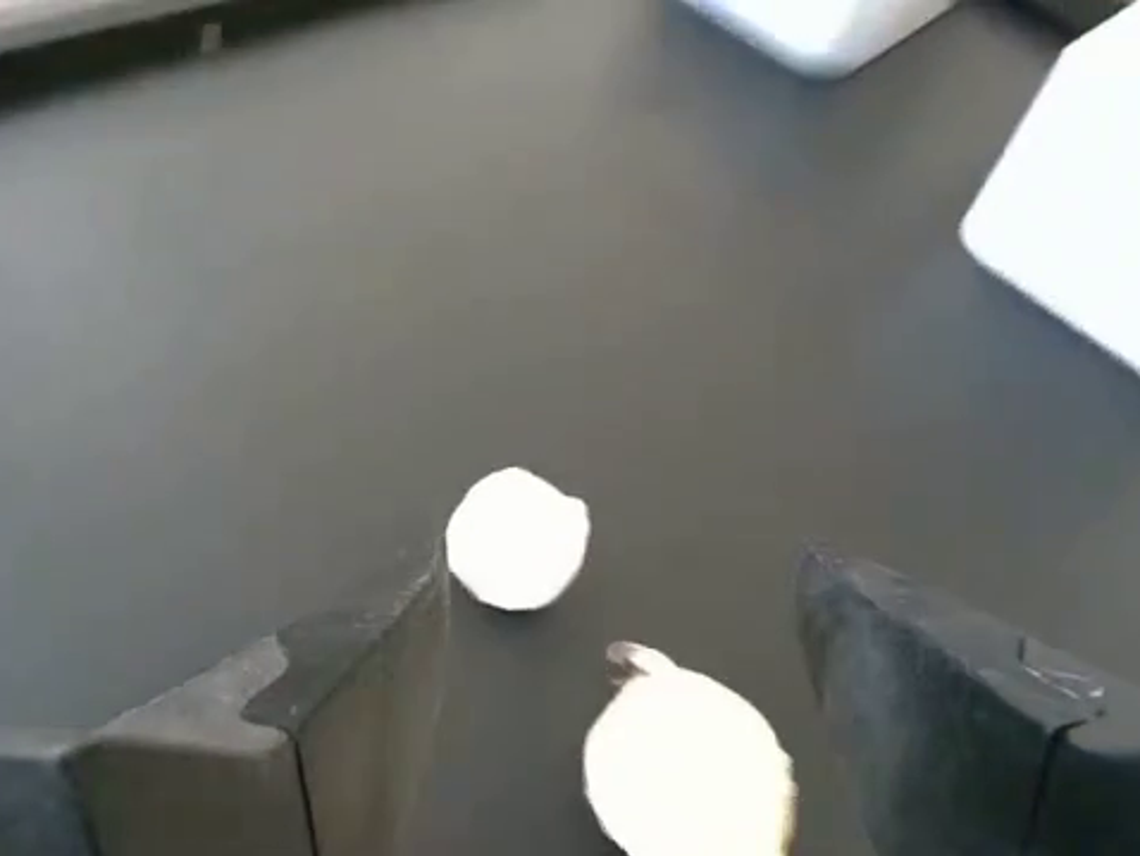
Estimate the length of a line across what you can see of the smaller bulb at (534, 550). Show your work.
Real size ≈ 3.7 cm
Edges: (453, 510), (579, 573)
Size in pixels = √((579 − 453)² + (573 − 510)²) = 141 px
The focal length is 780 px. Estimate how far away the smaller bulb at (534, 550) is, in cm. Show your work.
Distance from the camera = focal length × real size / size in pixels = 780 × 3.7 / 141 = 20.5 cm
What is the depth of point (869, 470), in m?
0.250
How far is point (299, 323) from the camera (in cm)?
24.2
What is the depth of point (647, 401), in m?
0.249
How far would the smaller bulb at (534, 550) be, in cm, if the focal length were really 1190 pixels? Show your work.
Distance from the camera = focal length × real size / size in pixels = 1190 × 3.7 / 141 = 31.2 cm
